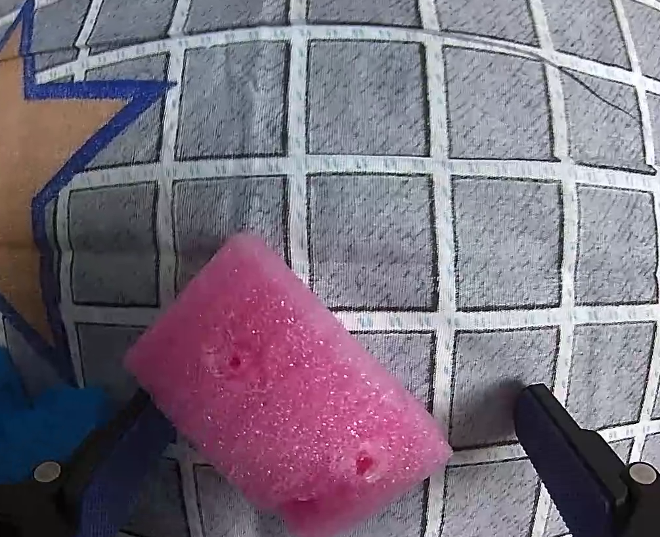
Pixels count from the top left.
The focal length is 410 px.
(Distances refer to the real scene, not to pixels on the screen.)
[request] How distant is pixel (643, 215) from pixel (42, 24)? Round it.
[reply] 25 cm.
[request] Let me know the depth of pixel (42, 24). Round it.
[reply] 12 cm.
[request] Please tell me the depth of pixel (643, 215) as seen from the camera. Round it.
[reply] 11 cm.
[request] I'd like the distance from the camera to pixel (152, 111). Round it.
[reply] 12 cm.
